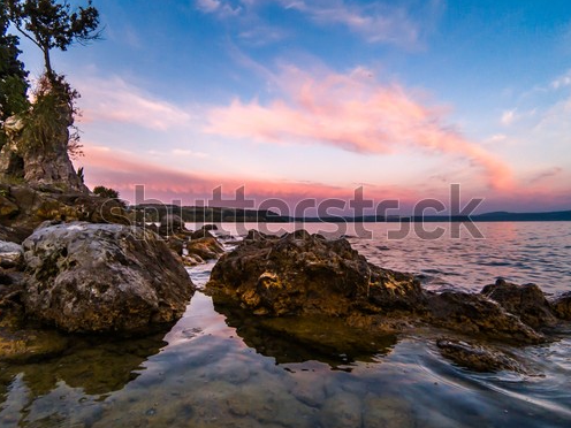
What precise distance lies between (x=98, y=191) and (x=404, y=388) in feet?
105

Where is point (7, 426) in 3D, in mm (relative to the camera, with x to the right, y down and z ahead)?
(-2579, 1975, 2934)

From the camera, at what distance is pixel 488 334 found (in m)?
6.10

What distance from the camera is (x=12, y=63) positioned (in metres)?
28.2

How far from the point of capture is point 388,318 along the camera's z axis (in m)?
6.74

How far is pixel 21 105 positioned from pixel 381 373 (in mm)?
26468

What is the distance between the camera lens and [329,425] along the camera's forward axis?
3117 millimetres

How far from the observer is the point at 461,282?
1177cm

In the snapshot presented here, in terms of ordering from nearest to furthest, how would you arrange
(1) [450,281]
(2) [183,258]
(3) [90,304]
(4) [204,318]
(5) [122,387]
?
(5) [122,387] < (3) [90,304] < (4) [204,318] < (1) [450,281] < (2) [183,258]

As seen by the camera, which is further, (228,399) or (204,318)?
(204,318)

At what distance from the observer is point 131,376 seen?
3951 mm

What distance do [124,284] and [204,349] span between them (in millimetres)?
1996

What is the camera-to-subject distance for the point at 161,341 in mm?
5163

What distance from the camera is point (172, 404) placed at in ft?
11.0

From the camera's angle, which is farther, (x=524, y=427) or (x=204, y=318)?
(x=204, y=318)

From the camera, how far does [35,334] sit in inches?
192

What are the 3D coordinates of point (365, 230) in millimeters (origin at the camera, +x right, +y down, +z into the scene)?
(19641, 4164, 77230)

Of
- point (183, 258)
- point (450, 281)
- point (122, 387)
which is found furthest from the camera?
point (183, 258)

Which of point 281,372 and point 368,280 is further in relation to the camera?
point 368,280

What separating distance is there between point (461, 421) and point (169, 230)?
1081 inches

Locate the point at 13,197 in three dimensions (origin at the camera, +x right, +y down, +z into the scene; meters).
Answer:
(-10.29, -0.61, 12.25)

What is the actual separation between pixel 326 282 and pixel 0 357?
563cm

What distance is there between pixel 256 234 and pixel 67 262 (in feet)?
36.4
